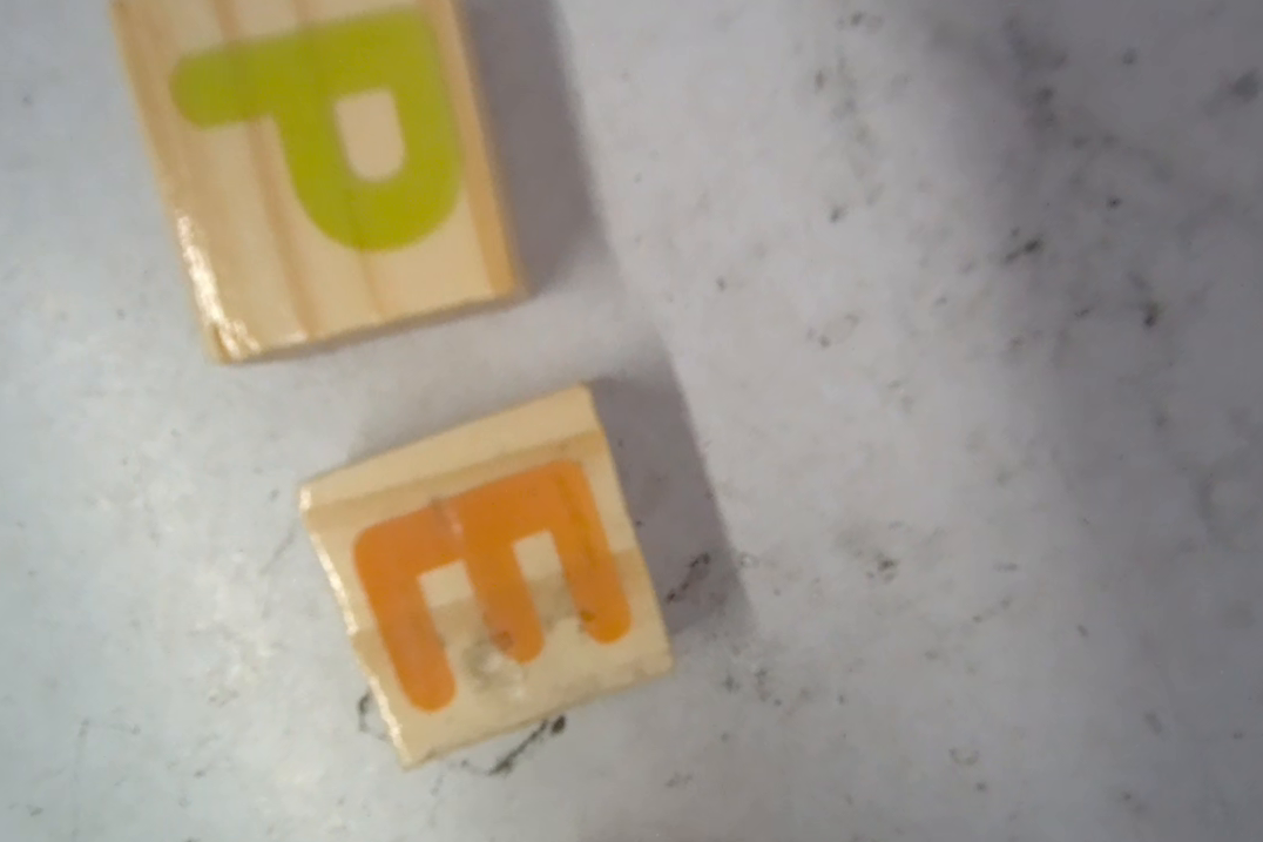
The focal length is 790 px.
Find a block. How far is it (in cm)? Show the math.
Position in the image: (298, 62)
Edge pixels: (160, 182), (481, 105)
Apparent size = sqrt((481 - 160)**2 + (182 - 105)**2) = 330 px
True size ~ 2.9 cm
Depth = focal length * true size / apparent size = 790 * 2.9 / 330 = 6.9 cm
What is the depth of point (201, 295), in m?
0.072
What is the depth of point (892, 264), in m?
0.088
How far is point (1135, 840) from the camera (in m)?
0.102
